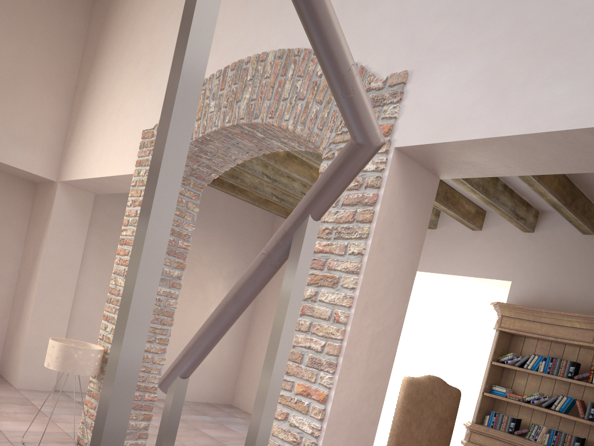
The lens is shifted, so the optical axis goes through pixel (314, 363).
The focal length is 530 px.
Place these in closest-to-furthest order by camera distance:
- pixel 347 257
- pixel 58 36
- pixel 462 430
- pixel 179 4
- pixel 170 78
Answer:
pixel 170 78 < pixel 347 257 < pixel 179 4 < pixel 58 36 < pixel 462 430

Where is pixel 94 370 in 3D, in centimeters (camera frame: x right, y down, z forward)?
(-167, 5, 398)

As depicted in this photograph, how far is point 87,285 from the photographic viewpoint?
19.7ft

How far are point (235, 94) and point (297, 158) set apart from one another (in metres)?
1.59

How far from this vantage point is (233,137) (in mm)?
3481

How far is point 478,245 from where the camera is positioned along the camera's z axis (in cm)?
524

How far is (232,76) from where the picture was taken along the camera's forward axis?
3341 mm

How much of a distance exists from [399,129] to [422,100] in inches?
5.7

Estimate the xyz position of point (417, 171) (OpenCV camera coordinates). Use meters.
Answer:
(0.48, -0.91, 2.49)

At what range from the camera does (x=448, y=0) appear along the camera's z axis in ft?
7.33

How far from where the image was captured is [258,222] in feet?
24.3

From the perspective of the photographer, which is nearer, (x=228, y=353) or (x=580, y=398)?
(x=580, y=398)

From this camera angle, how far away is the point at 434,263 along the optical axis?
18.3 feet

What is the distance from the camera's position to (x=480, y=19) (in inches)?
83.1

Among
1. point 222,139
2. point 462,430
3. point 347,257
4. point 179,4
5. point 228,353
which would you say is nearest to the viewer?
point 347,257

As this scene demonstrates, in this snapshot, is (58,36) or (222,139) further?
(58,36)

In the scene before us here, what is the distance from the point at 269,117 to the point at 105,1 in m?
3.52

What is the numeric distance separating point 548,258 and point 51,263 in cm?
499

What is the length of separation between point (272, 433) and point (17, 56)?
4.90 m

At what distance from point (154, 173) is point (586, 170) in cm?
202

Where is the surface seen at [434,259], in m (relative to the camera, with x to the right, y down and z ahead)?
(1.27, -1.10, 5.58)

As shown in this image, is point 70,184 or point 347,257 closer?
point 347,257

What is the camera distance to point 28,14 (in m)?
5.08
